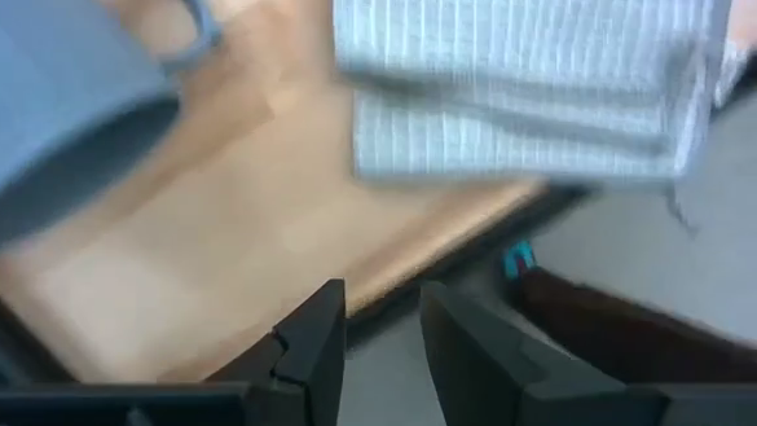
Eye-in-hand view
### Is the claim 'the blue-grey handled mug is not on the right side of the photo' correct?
yes

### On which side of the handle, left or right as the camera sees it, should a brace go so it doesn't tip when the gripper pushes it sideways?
left

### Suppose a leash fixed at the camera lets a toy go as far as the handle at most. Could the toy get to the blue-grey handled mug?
yes

